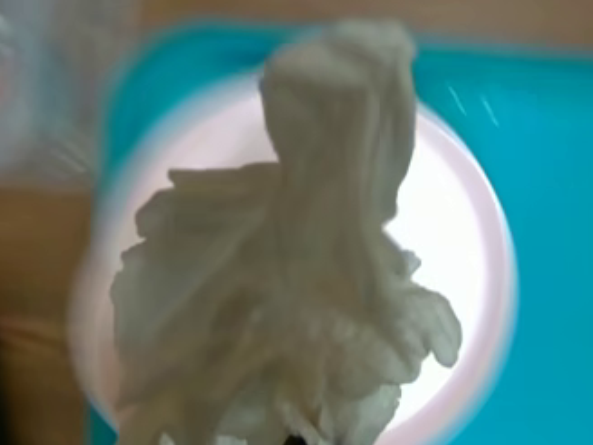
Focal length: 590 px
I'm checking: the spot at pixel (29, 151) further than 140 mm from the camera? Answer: yes
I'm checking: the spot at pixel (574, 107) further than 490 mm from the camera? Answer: no
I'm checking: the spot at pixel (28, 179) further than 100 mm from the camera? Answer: yes
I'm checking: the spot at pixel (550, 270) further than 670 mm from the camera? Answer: no
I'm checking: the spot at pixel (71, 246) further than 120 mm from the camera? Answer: yes
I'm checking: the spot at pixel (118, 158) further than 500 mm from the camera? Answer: no
